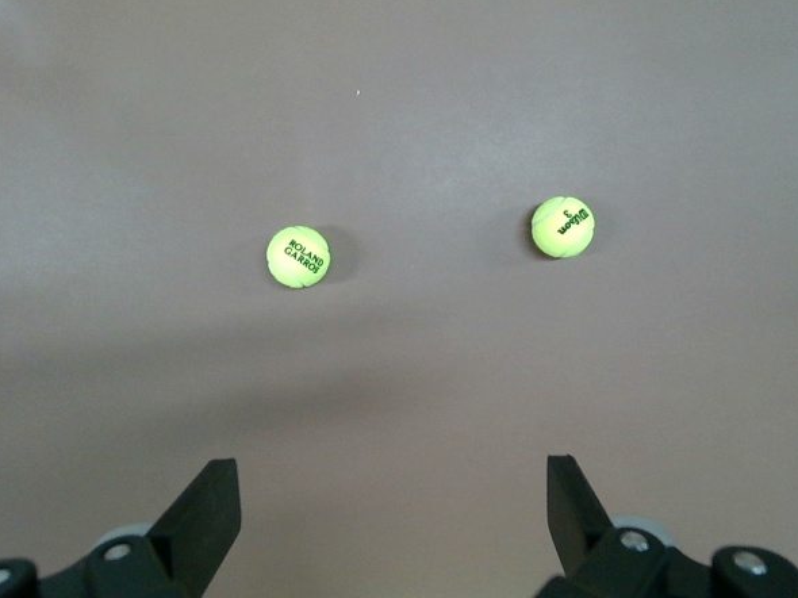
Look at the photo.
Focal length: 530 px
Counting only the direction the gripper points, the yellow-green tennis ball at <296, 253> is ahead of the jaw tips by 398mm.
Relative to my fingers, the yellow-green tennis ball at <296, 253> is on my left.
In the wrist view, the vertical jog that puts the tool tip in line with the yellow-green tennis ball at <296, 253> is 37mm up.
